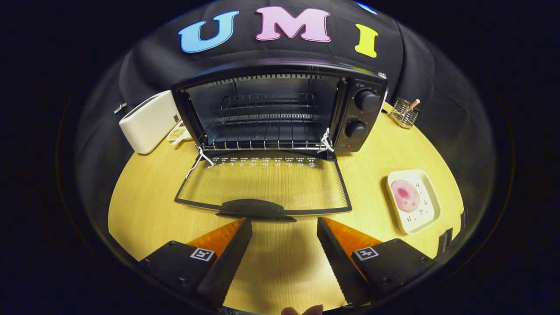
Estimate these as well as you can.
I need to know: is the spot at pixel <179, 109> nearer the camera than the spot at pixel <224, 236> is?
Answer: no
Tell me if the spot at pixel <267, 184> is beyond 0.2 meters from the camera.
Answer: yes
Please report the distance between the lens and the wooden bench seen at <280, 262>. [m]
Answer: 0.153 meters
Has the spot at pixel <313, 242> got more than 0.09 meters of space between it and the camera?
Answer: yes
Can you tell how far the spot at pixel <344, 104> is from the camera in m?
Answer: 0.185 meters
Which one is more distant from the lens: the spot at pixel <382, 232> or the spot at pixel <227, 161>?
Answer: the spot at pixel <227, 161>
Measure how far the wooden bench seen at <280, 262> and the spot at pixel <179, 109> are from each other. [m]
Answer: 0.313 meters
